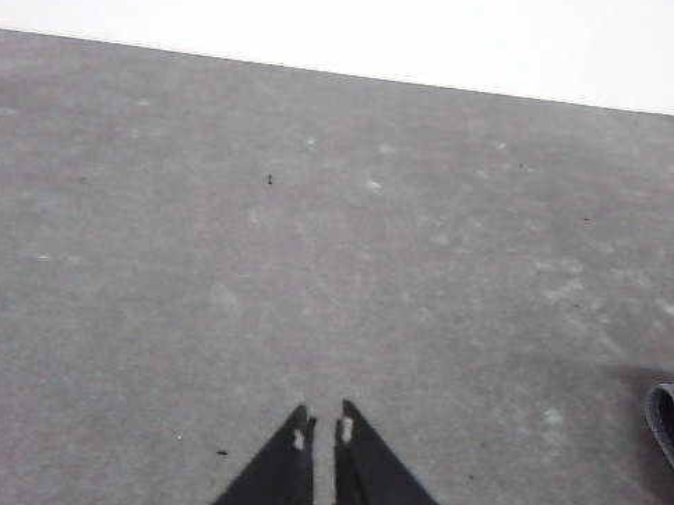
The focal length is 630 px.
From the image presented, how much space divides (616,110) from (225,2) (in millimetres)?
454

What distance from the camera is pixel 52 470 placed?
0.762 feet

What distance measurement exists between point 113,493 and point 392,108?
19.53 inches

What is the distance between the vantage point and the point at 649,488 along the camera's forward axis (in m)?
0.27

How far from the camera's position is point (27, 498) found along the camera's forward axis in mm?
221

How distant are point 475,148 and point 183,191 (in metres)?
0.28

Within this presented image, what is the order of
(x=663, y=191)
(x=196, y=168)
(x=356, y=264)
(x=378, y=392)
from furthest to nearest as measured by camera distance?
(x=663, y=191) → (x=196, y=168) → (x=356, y=264) → (x=378, y=392)

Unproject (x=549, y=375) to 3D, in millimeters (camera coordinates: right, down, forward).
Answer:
(107, 63, 323)

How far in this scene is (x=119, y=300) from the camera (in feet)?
1.05

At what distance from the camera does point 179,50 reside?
2.252 feet

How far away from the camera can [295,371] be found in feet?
0.97

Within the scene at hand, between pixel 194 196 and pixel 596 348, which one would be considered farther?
pixel 194 196

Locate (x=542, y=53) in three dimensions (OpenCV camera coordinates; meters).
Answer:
(0.222, -0.215, 0.702)

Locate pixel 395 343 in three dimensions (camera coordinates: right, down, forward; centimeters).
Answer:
(3.0, 4.7, 32.6)

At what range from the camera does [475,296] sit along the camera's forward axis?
0.38 metres

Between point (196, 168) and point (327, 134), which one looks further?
point (327, 134)

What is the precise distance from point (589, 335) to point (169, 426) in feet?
0.77

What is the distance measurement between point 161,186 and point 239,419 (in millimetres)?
216

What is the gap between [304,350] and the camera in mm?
311

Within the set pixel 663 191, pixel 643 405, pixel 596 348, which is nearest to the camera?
pixel 643 405

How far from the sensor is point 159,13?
66.5 centimetres

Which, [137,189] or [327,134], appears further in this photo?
[327,134]
